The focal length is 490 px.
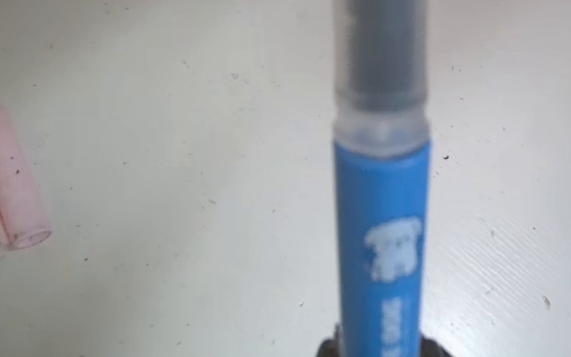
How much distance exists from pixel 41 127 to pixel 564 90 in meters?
0.312

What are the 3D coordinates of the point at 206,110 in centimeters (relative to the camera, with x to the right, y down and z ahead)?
(-3.8, -3.3, 25.7)

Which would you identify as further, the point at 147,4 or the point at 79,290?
the point at 147,4

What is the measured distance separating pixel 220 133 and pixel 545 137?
0.205 m

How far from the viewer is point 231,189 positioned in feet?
0.811

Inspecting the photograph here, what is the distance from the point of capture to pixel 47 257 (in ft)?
0.741

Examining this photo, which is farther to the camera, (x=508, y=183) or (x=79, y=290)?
(x=508, y=183)

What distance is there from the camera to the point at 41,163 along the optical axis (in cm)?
23.6

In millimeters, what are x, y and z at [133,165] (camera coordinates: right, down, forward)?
(-66, -8, 243)

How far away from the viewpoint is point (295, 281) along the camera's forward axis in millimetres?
240

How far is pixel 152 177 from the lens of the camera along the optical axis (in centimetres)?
24.2

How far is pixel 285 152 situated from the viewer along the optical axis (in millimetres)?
258

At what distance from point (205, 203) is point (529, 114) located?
0.209 m

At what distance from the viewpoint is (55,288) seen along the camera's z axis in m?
0.223

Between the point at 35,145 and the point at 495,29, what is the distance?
27.8cm

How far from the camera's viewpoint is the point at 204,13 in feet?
0.899

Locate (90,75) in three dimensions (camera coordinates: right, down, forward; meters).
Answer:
(-0.091, -0.048, 0.251)

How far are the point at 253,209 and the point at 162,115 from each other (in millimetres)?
61

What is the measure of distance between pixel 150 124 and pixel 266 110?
56 millimetres

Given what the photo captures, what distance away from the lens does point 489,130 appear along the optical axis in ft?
0.945
